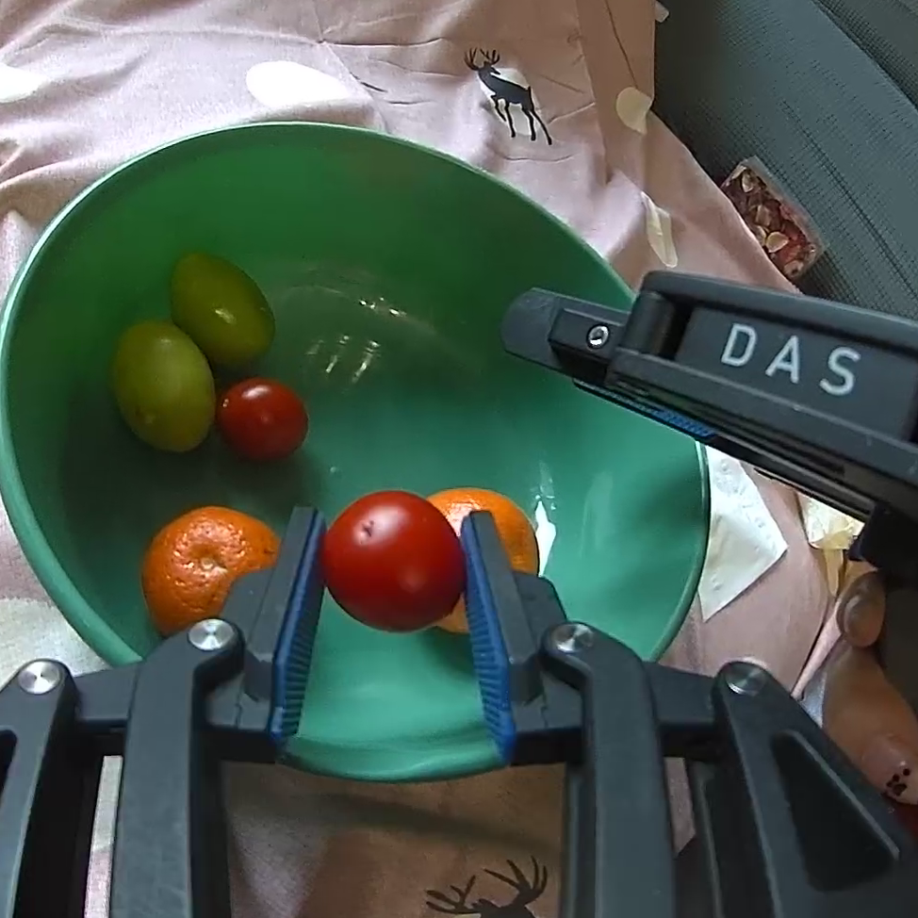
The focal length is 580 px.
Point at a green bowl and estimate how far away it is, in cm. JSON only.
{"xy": [389, 257], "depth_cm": 23.2}
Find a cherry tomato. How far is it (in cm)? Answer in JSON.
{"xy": [395, 564], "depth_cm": 10.4}
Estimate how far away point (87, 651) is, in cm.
11.4
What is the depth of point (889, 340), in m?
0.046
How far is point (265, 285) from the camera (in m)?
0.220
